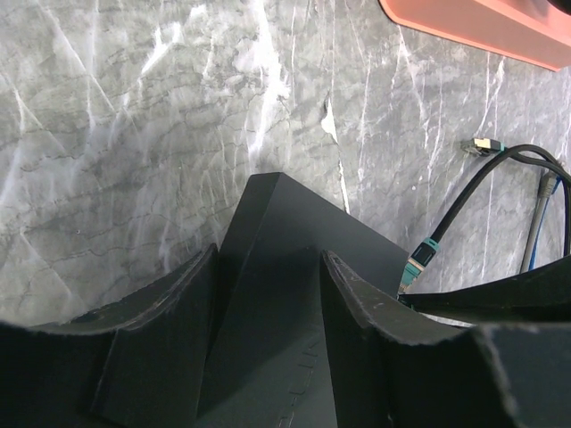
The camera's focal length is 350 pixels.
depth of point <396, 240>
About 23.7 cm.
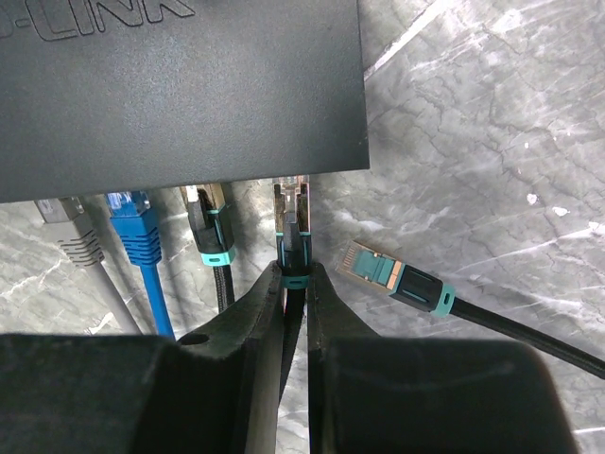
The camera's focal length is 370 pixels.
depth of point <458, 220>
About 13.4 cm.
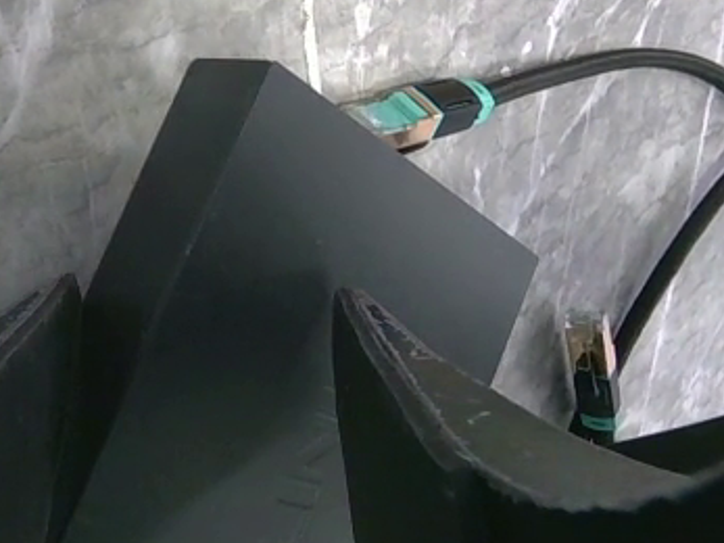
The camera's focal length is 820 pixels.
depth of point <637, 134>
About 28.6 cm.
